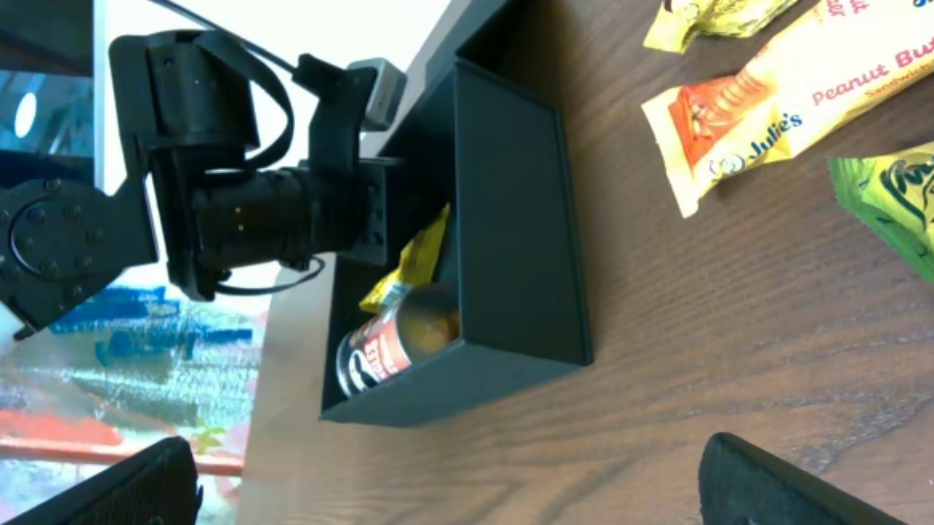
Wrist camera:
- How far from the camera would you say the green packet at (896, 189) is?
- 14.2 cm
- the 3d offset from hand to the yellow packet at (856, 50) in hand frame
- 13.9 cm to the right, then 7.1 cm up, then 11.9 cm forward
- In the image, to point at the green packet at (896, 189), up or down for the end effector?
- up
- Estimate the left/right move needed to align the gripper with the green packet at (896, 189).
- 12.5 cm to the right
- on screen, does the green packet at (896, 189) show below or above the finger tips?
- above
